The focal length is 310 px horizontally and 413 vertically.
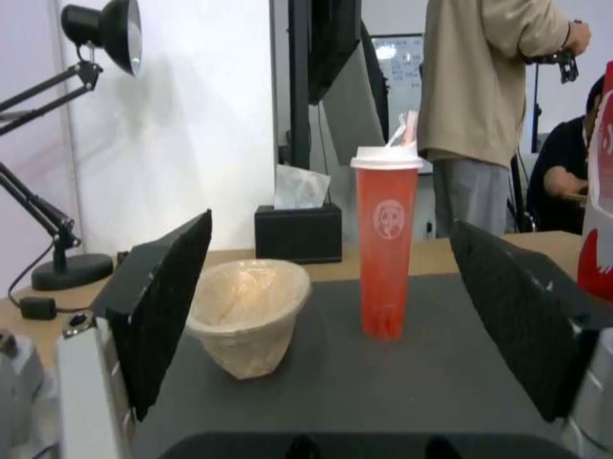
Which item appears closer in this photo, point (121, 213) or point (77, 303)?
point (77, 303)

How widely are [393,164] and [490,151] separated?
96.5 centimetres

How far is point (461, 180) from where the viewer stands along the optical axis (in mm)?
1193

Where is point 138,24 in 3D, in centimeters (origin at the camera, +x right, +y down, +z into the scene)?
(-37.4, -35.1, 68.8)

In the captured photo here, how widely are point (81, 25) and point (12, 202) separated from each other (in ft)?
1.434

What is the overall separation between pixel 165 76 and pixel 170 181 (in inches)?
8.16

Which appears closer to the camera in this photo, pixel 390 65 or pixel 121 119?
pixel 121 119

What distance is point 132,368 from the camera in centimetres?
7.8

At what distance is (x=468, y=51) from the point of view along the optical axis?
1.122 meters

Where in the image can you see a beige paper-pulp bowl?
(248, 314)

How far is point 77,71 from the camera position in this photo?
0.638 m

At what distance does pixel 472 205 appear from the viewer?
118.1cm

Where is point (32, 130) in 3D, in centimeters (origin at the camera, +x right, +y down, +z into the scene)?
(-69.6, -19.5, 77.8)

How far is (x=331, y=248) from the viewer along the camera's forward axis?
71.6 cm

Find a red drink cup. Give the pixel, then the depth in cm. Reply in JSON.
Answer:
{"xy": [387, 240], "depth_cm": 38.1}

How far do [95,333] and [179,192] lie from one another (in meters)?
0.834

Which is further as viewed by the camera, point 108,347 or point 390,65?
point 390,65

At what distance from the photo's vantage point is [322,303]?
20.47 inches

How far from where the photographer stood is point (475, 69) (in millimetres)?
1112
